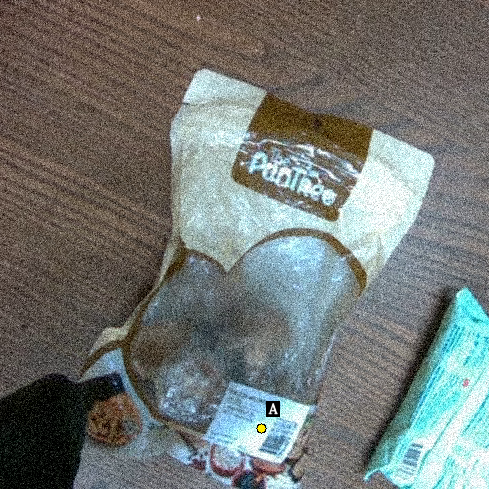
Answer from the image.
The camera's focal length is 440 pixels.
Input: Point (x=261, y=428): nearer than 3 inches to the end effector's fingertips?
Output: No.
